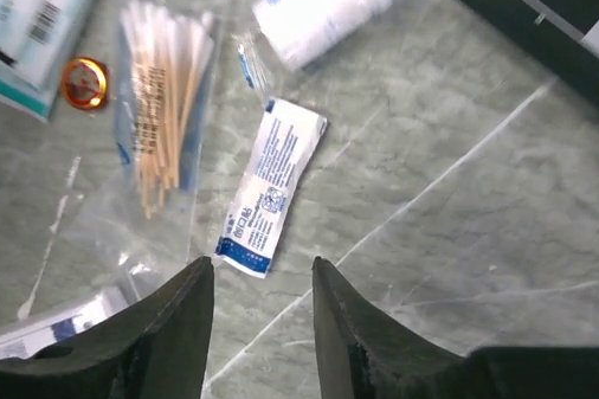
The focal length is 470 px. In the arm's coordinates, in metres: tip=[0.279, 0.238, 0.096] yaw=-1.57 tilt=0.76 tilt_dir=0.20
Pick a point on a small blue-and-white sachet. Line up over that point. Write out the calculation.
Small blue-and-white sachet: at (270, 190)
Where the gripper would land: (300, 226)
Gap right in the image ≈ -0.013 m
Gap up in the image ≈ 0.019 m
Image right, in the arm's axes = (cos(yaw), sin(yaw)) = (cos(-1.57), sin(-1.57)) = (0.001, -1.000)
Image up, in the arm's axes = (-sin(yaw), cos(yaw)) = (1.000, 0.001)
Move = gap right × image right + gap up × image up = -0.013 × (0.001, -1.000) + 0.019 × (1.000, 0.001) = (0.019, 0.013) m
New position = tip + move = (0.279, 0.238) + (0.019, 0.013) = (0.298, 0.251) m
Length of the move = √(0.019² + 0.013²) = 0.023 m
Lined up before the move (within 0.02 m)? 0.023 ≥ 0.02, so no
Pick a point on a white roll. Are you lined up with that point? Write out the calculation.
White roll: at (323, 0)
Where the gripper would land: (300, 226)
Gap right in the image ≈ 0.013 m
Gap up in the image ≈ 0.097 m
Image right, in the arm's axes = (cos(yaw), sin(yaw)) = (cos(-1.57), sin(-1.57)) = (0.001, -1.000)
Image up, in the arm's axes = (-sin(yaw), cos(yaw)) = (1.000, 0.001)
Move = gap right × image right + gap up × image up = 0.013 × (0.001, -1.000) + 0.097 × (1.000, 0.001) = (0.097, -0.013) m
New position = tip + move = (0.279, 0.238) + (0.097, -0.013) = (0.376, 0.225) m
Length of the move = √(0.097² + (-0.013)²) = 0.098 m
Lined up (within 0.02 m)? 0.098 ≥ 0.02, so no
